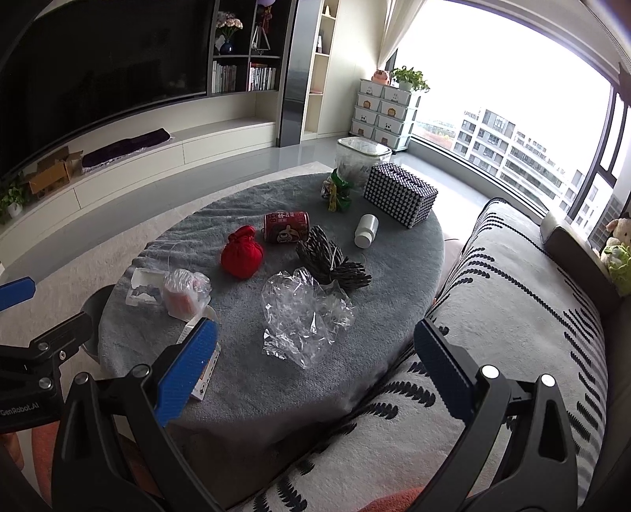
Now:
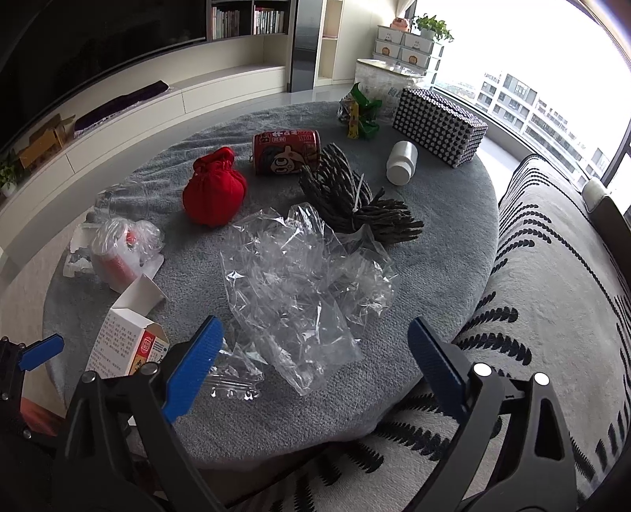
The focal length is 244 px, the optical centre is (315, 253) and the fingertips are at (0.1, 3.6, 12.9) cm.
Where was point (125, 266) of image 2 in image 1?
[191, 301]
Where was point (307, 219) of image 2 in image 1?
[304, 277]
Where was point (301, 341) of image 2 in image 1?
[302, 341]
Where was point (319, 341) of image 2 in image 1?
[312, 340]
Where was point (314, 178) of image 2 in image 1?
[305, 247]
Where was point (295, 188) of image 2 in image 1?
[293, 253]
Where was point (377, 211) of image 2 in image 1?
[344, 270]
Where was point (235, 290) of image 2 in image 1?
[269, 313]
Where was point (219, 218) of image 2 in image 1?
[247, 274]
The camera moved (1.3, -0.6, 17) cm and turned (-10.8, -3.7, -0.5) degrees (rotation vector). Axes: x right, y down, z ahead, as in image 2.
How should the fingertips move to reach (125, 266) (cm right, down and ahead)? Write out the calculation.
Match in image 1: (191, 301)
Lens distortion: too large to triangulate
Depth by eye ≈ 17.9 cm
Right of the camera ≈ -18.0 cm
Down from the camera ≈ 1.2 cm
From the fingertips = (right, down, depth) - fingertips = (-18.0, 1.2, 17.9) - (0.1, 3.6, 12.9) = (-18.1, -2.4, 5.0) cm
Between the fingers? no
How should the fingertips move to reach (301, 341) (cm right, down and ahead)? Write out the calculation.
Match in image 1: (302, 341)
Lens distortion: small
Without the rotation = (302, 341) rotated by (10.8, 3.7, 0.5) degrees = (318, 292)
Disparity in y = 292 - 341 = -49 px
Pixels from centre = 292 - 253 = 39 px
Depth = (focal length · move down - pixels from centre · move ahead) / disparity = (244 · (-0.6) - 39 · 17) / (-49) = (-146.4 - 663) / (-49) = -809.4 / (-49) = 16.5 cm
Right of the camera ≈ -1.0 cm
Down from the camera ≈ 6.3 cm
From the fingertips = (right, down, depth) - fingertips = (-1.0, 6.3, 16.5) - (0.1, 3.6, 12.9) = (-1.1, 2.7, 3.6) cm
Between the fingers? no
